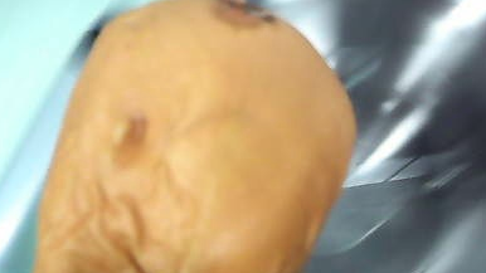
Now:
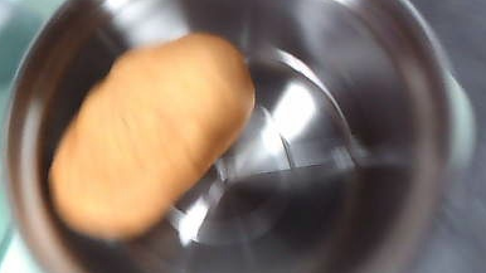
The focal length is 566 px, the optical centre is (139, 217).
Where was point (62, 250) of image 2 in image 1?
hidden
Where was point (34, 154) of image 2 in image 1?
hidden
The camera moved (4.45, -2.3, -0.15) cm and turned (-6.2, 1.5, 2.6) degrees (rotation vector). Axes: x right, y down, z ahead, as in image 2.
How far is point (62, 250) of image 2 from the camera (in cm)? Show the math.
Match in image 1: hidden, so can't triangulate
Estimated depth ≈ 21.4 cm
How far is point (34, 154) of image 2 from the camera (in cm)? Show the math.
Match in image 1: hidden, so can't triangulate
Estimated depth ≈ 21.3 cm
